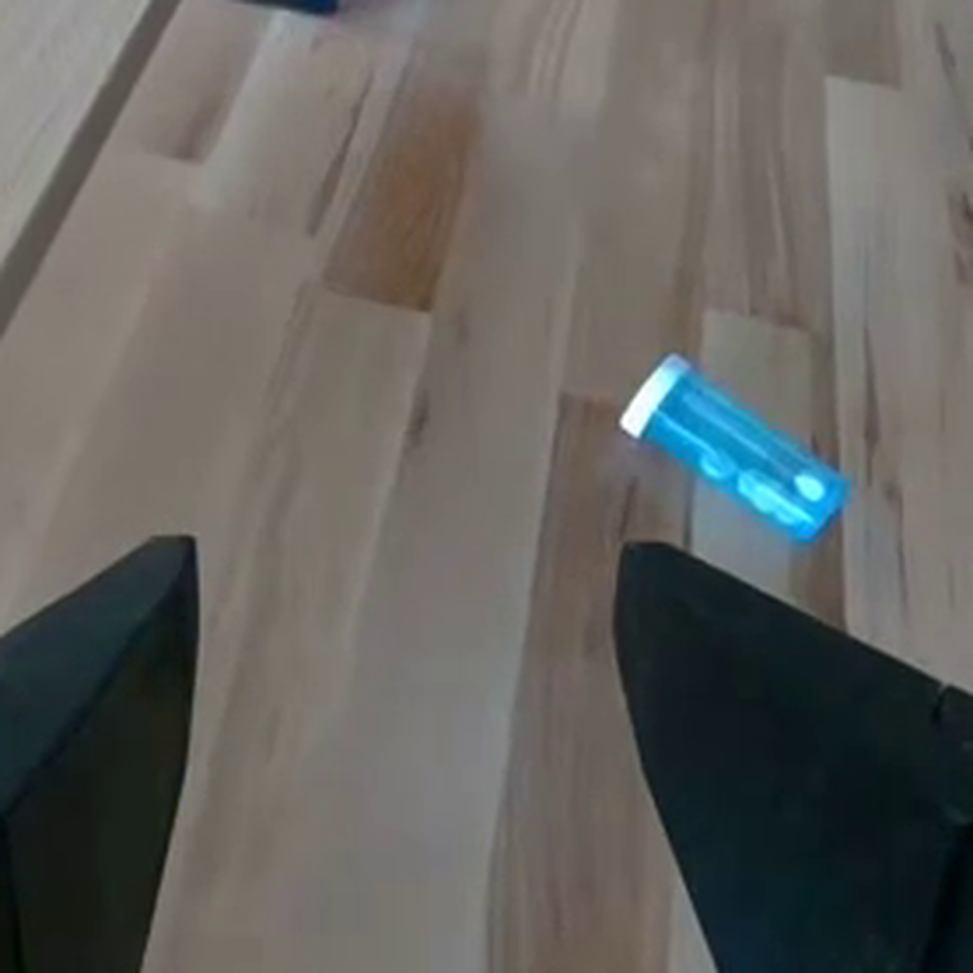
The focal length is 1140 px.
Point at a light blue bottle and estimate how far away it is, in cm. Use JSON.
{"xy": [680, 418], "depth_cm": 33.2}
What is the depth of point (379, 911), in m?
0.262
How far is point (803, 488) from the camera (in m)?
0.324
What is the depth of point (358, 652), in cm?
29.9
